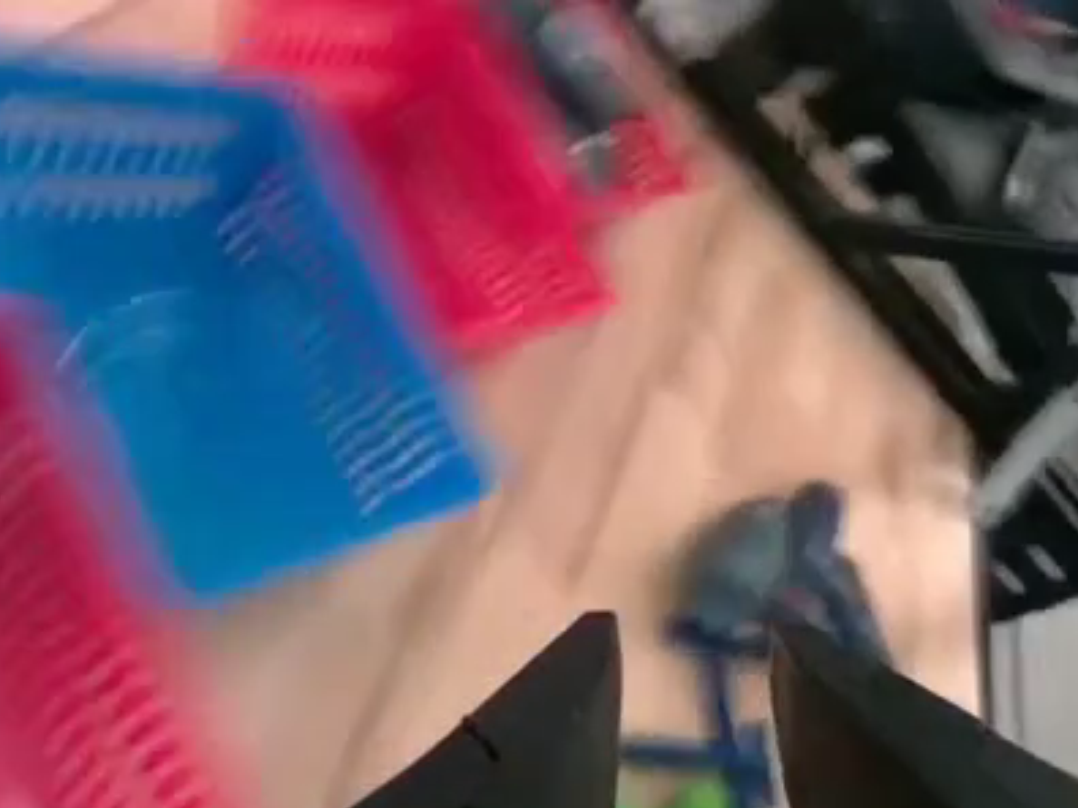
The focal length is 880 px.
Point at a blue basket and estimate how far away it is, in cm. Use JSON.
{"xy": [140, 194], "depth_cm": 28.5}
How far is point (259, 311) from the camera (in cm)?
30.7
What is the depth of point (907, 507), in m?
0.613
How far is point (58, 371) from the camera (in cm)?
25.8
